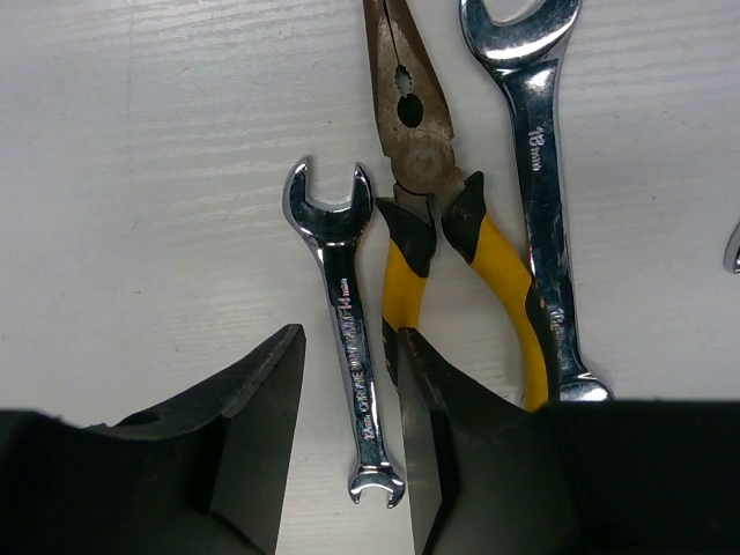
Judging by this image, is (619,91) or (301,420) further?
(301,420)

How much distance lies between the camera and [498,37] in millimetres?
125

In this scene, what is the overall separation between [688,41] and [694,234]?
0.193 ft

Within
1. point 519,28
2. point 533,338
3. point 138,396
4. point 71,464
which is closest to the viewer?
point 71,464

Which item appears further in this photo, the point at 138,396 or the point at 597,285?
the point at 138,396

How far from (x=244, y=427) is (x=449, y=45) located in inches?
4.52

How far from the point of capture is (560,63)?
128mm

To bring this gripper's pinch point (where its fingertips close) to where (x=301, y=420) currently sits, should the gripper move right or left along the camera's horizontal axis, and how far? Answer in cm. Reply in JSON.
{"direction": "left", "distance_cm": 2.1}

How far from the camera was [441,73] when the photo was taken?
13.1cm

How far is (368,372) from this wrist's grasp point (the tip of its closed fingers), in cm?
2.7

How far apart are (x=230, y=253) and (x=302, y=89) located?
5.9 centimetres

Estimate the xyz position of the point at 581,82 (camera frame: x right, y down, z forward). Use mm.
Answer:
(63, -59, 131)

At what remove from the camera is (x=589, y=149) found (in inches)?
5.45

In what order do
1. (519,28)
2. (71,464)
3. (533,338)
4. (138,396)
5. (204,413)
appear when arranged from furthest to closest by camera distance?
(138,396), (533,338), (519,28), (204,413), (71,464)

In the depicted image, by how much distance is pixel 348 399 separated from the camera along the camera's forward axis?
177mm

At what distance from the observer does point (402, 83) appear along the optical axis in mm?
127

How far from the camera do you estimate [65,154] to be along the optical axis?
0.144 m

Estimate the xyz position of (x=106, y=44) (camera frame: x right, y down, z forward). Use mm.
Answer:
(-76, -71, 131)

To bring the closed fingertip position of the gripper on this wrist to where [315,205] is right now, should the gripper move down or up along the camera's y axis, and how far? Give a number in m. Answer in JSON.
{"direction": "up", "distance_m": 0.043}

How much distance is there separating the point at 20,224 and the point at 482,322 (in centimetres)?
16.5

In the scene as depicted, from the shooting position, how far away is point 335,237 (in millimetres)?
149

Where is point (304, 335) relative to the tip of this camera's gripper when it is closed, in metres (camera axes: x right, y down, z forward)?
(-0.016, 0.001, 0.011)

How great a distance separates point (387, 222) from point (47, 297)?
12.9cm

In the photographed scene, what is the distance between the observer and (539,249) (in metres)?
0.148

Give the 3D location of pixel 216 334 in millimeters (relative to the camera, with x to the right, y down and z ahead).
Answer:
(-56, 18, 169)

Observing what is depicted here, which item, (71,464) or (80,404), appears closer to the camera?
(71,464)

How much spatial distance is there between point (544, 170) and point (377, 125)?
0.053 meters
